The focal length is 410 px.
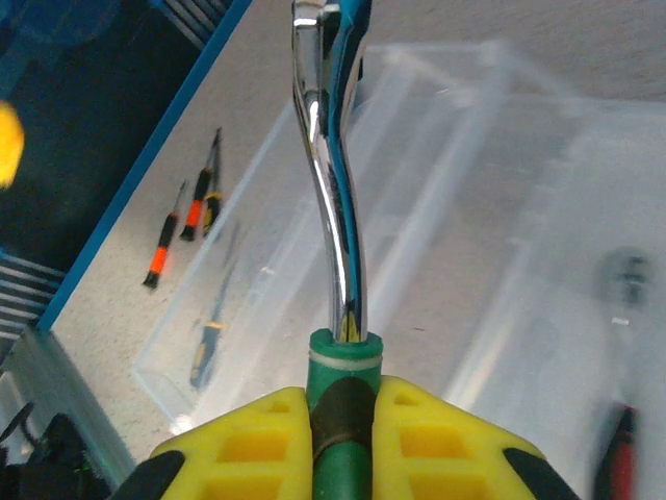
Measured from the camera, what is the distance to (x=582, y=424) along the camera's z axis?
0.219 m

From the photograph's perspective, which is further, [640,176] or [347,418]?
[640,176]

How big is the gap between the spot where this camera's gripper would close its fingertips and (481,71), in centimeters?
17.0

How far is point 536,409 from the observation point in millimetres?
233

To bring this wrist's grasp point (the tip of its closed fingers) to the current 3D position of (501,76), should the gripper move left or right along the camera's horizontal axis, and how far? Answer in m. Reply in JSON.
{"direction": "right", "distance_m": 0.076}

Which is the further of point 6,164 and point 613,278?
point 613,278

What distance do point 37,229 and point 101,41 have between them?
0.286 meters

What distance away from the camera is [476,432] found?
6.8 centimetres

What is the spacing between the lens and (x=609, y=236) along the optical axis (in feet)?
0.810

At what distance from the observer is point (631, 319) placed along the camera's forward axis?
22.6cm

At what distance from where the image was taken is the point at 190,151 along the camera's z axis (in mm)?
551

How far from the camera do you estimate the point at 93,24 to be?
1.833 ft

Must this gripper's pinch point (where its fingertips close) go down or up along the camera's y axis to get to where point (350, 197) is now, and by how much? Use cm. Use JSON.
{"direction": "up", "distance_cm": 4.6}

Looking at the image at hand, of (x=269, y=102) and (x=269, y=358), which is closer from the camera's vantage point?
(x=269, y=358)

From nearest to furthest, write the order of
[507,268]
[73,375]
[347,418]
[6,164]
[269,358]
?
[347,418]
[6,164]
[507,268]
[269,358]
[73,375]

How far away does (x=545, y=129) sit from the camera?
11.61 inches

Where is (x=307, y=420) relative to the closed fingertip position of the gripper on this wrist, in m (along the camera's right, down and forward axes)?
(-0.006, -0.005, -0.019)

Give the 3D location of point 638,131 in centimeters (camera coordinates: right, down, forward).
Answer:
(19.7, -7.9, 26.1)

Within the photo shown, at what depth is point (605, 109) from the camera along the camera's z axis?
278 millimetres

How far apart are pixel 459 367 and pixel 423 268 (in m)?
0.076

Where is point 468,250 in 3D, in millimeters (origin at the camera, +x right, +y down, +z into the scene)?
(96, -3, 291)

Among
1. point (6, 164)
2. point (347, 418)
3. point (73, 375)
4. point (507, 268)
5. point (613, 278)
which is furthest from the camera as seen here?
point (73, 375)

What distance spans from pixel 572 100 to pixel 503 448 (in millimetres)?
308

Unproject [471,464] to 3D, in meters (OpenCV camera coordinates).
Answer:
(0.020, 0.030, 0.059)

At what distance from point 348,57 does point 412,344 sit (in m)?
0.238

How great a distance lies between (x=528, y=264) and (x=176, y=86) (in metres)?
0.623

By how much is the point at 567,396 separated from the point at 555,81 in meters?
0.228
